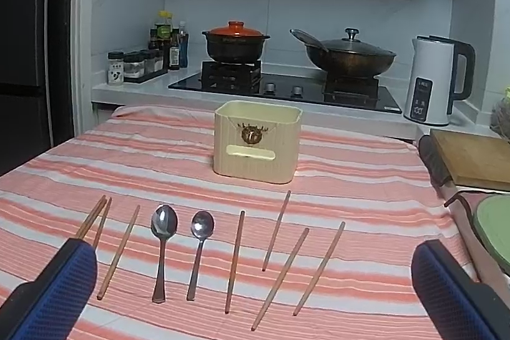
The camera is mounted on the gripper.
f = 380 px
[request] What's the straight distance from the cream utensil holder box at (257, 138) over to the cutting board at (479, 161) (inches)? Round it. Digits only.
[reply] 18
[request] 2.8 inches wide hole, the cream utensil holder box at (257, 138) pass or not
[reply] no
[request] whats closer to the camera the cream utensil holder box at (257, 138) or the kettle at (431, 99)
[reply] cream utensil holder box
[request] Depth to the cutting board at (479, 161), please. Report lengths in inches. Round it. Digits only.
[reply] 27
